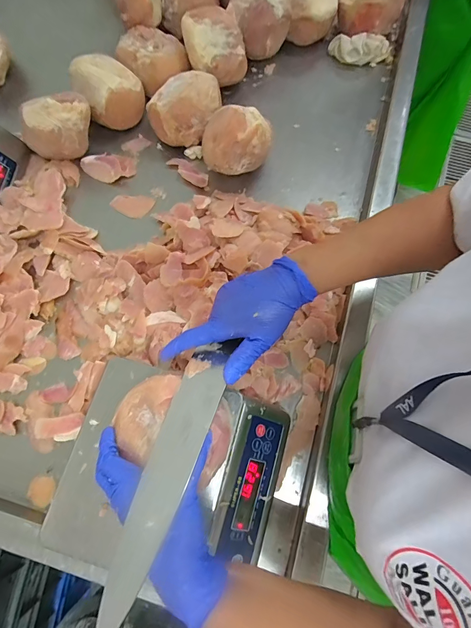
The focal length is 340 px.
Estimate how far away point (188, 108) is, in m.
0.614
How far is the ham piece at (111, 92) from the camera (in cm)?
67.9
